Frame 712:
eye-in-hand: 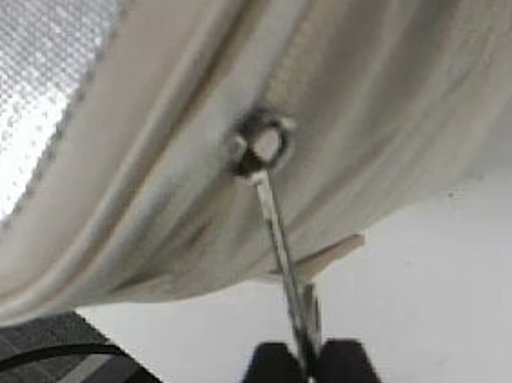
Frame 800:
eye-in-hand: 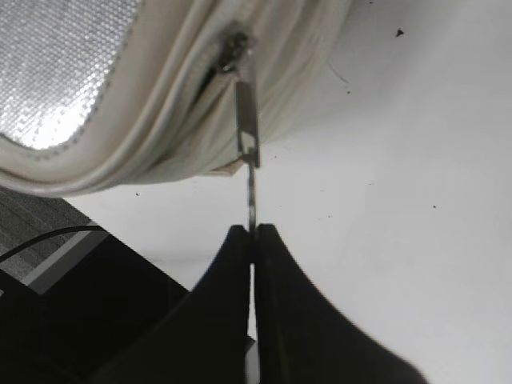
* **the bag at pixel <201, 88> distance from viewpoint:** 99mm
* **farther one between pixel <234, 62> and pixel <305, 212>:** pixel <305, 212>
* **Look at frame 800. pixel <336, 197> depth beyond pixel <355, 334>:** 153mm
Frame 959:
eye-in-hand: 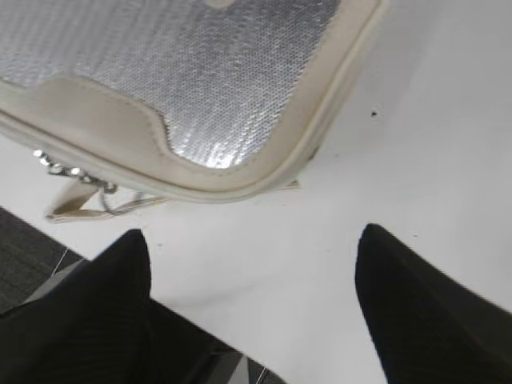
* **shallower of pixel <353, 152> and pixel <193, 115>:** pixel <193, 115>
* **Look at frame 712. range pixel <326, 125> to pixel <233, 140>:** 21mm
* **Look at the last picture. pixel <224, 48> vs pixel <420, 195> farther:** pixel <420, 195>
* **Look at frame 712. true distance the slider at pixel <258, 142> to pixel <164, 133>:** 13mm
